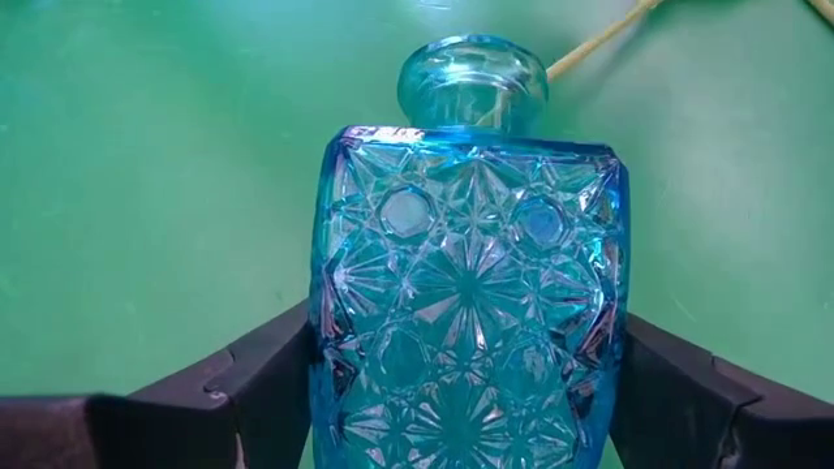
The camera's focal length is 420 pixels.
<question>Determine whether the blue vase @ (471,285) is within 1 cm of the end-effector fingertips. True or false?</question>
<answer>False.</answer>
